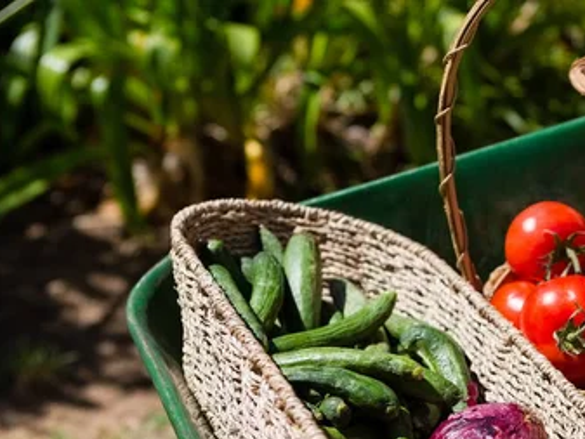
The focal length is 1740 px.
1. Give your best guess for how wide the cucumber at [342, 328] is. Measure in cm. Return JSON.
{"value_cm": 1.8}
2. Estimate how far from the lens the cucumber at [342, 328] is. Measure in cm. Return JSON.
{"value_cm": 114.3}
